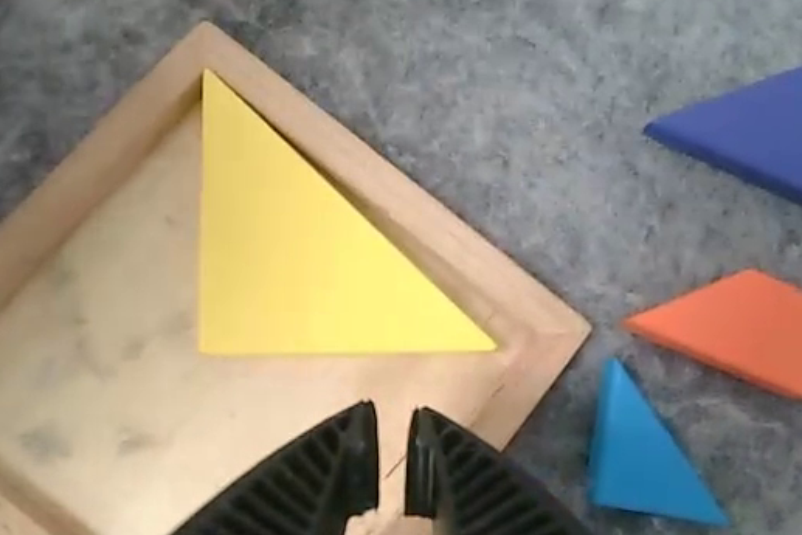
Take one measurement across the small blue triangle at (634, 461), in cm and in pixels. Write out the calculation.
Real size ~ 2.4 cm
Endpoints: (589, 492), (674, 436)
Size in pixels = sqrt((674 - 589)**2 + (492 - 436)**2) = 102 px
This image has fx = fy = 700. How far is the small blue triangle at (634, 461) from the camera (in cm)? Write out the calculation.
Depth = focal length * real size / size in pixels = 700 * 2.4 / 102 = 16.5 cm
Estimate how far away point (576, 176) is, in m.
0.183
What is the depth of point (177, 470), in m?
0.161
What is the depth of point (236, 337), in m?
0.160
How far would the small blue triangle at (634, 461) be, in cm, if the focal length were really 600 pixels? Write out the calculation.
Depth = focal length * real size / size in pixels = 600 * 2.4 / 102 = 14.1 cm
